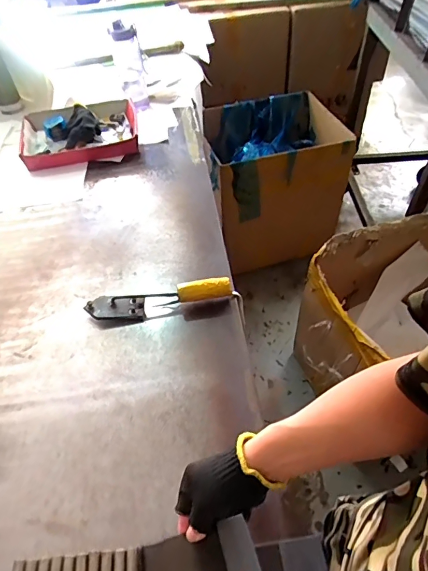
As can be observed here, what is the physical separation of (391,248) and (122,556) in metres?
1.123

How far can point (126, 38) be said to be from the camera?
47.05 inches

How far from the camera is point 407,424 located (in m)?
0.406

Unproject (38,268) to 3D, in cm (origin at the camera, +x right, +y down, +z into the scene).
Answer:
(-36.9, -3.7, 86.0)

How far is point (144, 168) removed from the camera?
1073mm

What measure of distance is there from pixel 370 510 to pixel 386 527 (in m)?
0.128

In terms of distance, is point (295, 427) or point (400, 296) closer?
point (295, 427)

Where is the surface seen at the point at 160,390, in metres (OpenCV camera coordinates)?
(-0.086, 0.171, 0.662)

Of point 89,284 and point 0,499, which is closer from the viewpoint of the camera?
point 0,499

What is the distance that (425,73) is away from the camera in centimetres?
116.3

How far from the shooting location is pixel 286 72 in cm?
214.7

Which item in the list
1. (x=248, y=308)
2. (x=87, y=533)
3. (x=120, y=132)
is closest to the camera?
(x=87, y=533)

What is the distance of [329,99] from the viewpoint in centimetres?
209.5

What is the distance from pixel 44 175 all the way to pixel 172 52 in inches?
31.99

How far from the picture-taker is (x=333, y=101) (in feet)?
6.813

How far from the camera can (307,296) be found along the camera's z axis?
127.0cm

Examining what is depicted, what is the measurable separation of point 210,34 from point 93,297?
4.830 feet

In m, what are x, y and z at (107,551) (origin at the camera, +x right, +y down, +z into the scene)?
(-0.136, 0.338, 0.520)

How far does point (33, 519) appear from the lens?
55.5 centimetres

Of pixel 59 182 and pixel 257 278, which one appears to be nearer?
pixel 59 182

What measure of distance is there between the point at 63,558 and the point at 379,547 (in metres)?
0.378

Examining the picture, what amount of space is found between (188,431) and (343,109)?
1963 mm

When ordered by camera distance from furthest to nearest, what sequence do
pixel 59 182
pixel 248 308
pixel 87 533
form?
pixel 248 308, pixel 59 182, pixel 87 533
